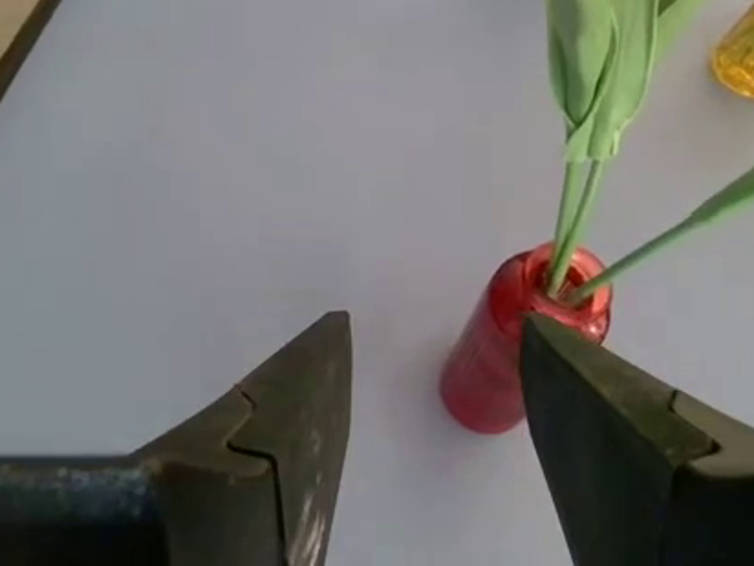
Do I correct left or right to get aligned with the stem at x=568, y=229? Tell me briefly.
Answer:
Hmm, right.
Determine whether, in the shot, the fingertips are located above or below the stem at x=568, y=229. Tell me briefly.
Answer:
The fingertips appear below the stem at x=568, y=229 in the shot.
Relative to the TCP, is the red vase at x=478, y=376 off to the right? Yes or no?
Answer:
Yes
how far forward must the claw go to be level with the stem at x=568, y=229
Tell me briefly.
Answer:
Estimated 0.097 m.
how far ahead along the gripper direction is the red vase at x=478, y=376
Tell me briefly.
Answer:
It's 0.135 m.
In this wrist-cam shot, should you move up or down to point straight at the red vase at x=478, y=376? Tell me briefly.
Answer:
Down, in the camera frame.
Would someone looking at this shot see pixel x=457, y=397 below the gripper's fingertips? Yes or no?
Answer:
Yes.
